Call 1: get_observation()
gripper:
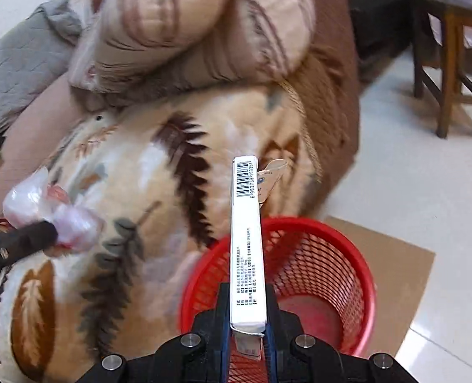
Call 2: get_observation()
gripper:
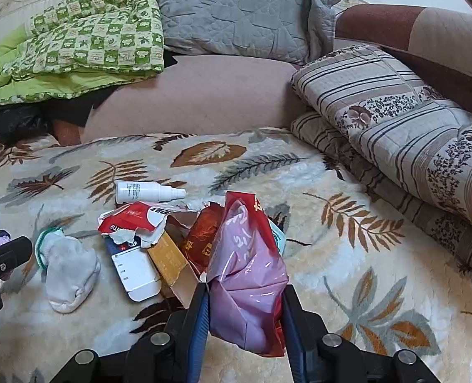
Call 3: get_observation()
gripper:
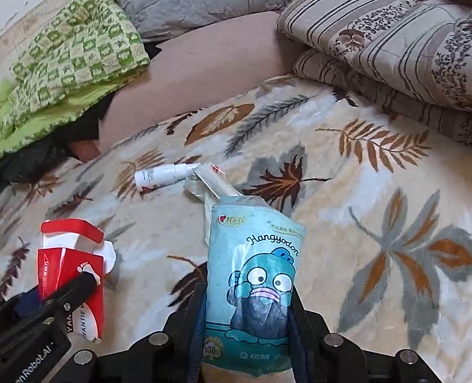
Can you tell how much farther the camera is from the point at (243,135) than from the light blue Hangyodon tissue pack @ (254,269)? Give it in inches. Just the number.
12.4
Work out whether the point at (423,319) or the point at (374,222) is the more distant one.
point at (374,222)
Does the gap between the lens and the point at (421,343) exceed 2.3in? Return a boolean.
True
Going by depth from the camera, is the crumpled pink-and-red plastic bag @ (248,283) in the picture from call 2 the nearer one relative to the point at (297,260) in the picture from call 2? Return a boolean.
True
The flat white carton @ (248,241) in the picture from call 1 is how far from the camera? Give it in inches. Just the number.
4.5
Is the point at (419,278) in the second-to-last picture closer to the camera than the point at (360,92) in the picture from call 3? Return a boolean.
True
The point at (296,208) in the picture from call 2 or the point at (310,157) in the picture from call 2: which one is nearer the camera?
point at (296,208) in the picture from call 2
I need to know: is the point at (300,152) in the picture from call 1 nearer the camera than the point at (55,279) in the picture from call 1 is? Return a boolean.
False
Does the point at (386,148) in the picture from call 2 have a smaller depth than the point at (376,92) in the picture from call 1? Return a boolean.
True
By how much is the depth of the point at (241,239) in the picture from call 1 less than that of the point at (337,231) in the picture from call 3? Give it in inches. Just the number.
4.3
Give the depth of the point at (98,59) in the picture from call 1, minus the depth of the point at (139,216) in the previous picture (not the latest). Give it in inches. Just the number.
2.2
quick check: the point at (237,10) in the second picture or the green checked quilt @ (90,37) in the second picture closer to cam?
green checked quilt @ (90,37) in the second picture
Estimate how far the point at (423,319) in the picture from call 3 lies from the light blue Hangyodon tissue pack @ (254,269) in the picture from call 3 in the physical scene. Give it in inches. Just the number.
5.9
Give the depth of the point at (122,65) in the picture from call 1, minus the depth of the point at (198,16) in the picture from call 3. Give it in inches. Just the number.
-11.7
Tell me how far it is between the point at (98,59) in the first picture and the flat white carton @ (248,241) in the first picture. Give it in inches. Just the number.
13.1
